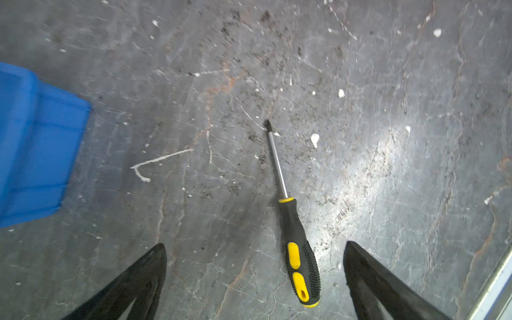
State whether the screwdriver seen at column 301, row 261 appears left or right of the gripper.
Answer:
right
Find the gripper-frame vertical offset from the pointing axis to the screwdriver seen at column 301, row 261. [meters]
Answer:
down 0.056
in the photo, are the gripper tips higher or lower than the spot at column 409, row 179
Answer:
lower
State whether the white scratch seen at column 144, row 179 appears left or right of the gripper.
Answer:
left
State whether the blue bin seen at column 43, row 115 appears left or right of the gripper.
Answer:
left
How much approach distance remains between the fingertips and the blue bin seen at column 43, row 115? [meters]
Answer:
0.102
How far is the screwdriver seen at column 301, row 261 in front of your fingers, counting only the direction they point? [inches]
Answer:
1.4
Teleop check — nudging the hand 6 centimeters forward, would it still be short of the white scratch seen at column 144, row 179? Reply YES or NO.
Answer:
YES
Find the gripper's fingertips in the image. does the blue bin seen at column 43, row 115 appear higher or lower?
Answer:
higher
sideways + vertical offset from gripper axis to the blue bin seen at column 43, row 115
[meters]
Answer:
left 0.191, then up 0.045
